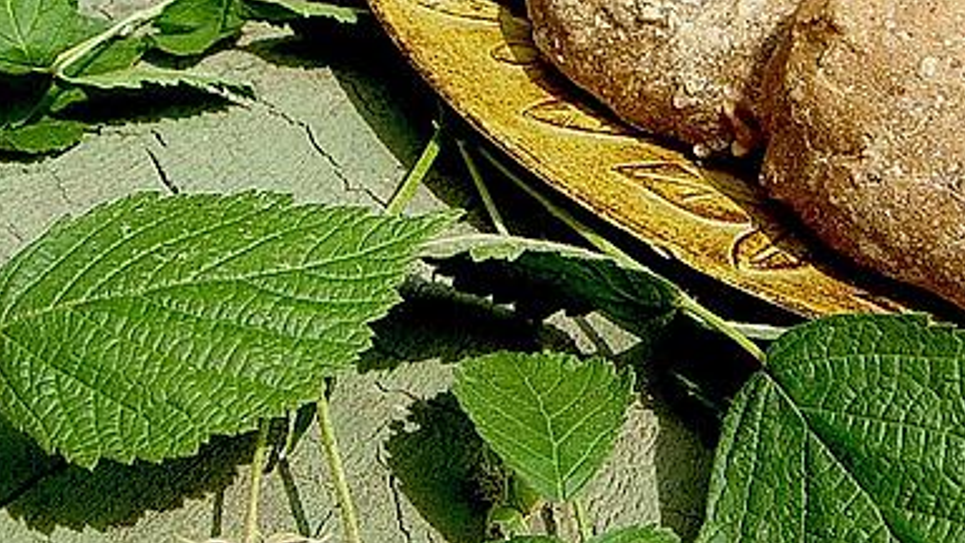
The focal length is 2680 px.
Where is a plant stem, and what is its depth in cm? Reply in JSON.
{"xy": [629, 260], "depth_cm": 45.5}
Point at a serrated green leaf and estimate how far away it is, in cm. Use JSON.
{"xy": [187, 320], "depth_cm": 41.4}
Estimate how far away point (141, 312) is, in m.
0.416
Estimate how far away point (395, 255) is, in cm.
42.2
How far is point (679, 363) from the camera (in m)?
0.461
